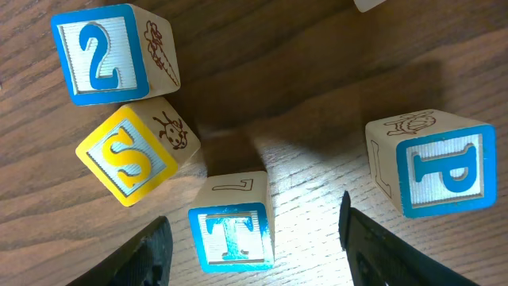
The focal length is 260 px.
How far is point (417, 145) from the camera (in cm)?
8.4
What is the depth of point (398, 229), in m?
0.13
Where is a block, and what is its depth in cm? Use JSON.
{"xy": [431, 146], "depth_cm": 8.4}
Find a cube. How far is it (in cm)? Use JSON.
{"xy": [144, 142], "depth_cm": 9.3}
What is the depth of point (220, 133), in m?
0.12
